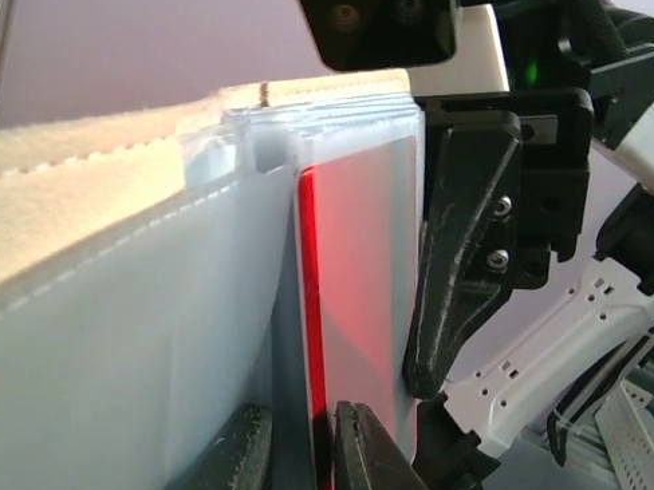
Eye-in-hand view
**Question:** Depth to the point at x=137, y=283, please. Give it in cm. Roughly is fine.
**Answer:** The point at x=137, y=283 sits about 6 centimetres away.

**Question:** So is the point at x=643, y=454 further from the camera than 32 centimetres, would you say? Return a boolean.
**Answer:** true

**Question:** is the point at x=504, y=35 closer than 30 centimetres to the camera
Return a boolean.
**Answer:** true

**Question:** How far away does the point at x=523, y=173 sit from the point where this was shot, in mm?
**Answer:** 181 millimetres from the camera.

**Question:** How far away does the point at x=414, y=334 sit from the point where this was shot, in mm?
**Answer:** It's about 131 millimetres away.

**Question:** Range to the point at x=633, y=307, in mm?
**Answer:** Depth: 430 millimetres.

